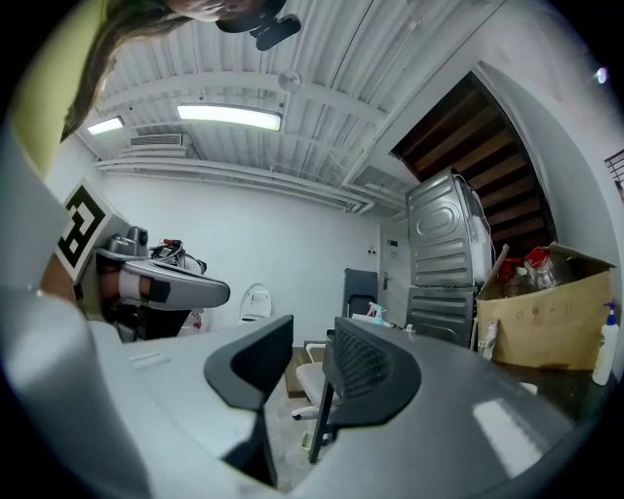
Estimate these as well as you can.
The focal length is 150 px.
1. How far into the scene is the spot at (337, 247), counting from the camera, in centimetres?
251.8cm
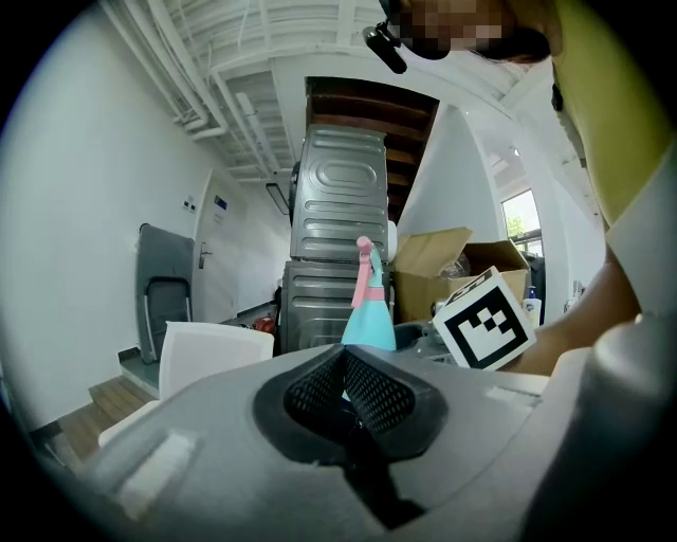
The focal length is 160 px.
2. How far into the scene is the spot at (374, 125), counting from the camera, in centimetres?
124.3cm
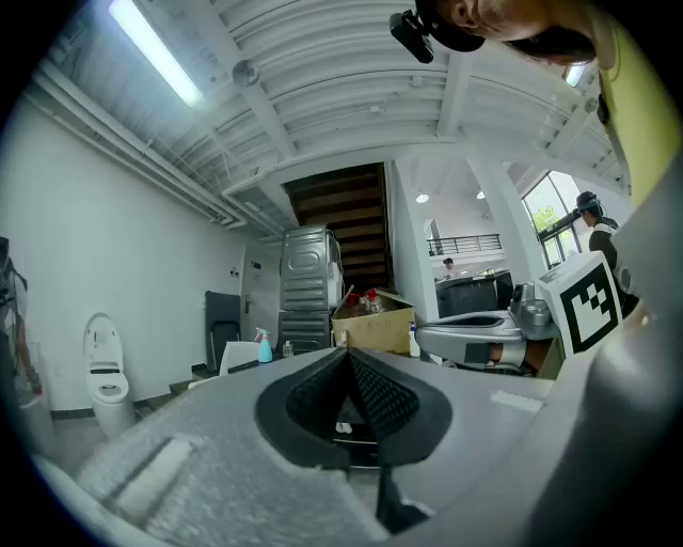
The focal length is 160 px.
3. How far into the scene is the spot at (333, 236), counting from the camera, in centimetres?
169.4cm
